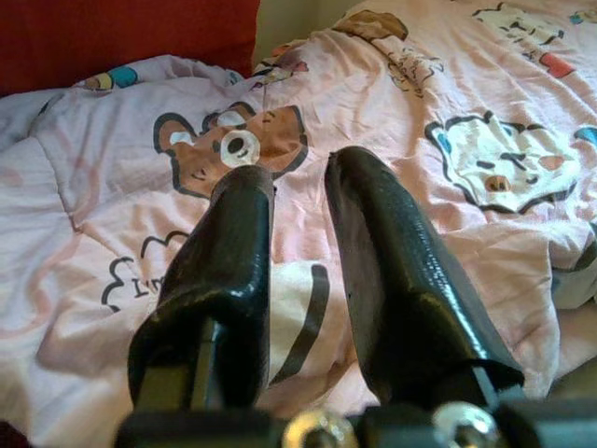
farther one between pixel 123,329 and pixel 334,376: pixel 123,329
camera depth of pixel 116,173 (mm): 386
depth to pixel 67,131 (mm): 372
est. distance pixel 153,259 to pixel 16,189 (mm): 126
